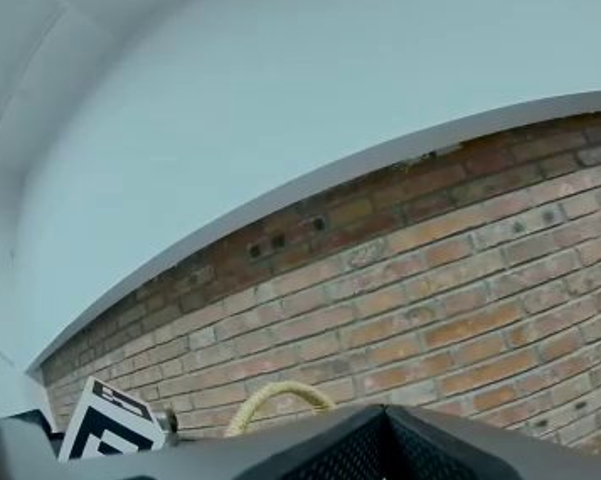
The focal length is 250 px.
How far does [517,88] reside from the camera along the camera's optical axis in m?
0.378

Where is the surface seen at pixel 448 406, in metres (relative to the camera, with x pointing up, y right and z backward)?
(-0.366, 0.303, -0.417)

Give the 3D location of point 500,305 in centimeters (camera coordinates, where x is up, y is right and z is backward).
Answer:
(-13.4, 41.9, -41.7)

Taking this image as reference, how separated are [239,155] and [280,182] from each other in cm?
14.7

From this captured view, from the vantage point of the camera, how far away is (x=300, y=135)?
0.565 meters

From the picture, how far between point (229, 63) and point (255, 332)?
788 millimetres

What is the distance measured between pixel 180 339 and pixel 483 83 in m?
1.063

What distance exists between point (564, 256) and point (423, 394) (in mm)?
464

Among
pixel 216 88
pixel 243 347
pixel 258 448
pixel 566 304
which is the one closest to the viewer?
pixel 258 448

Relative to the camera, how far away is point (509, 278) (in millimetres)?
421

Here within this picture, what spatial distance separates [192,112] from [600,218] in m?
1.138

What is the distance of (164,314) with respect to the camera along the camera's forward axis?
853mm

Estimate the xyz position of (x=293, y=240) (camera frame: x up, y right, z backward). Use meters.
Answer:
(0.000, -0.018, -0.677)

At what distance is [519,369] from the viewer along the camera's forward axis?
36.3 centimetres

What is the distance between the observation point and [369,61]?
0.542 m

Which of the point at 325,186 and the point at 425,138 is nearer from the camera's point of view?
the point at 425,138

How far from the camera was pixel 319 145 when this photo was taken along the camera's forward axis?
0.538 metres

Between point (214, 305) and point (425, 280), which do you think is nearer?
point (425, 280)

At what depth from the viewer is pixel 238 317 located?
70.8 centimetres

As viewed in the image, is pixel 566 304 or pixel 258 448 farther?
pixel 566 304

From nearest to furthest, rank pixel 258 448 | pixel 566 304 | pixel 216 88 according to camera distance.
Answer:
pixel 258 448, pixel 566 304, pixel 216 88

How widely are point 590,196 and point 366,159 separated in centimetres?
56.0

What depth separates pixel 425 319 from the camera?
488mm
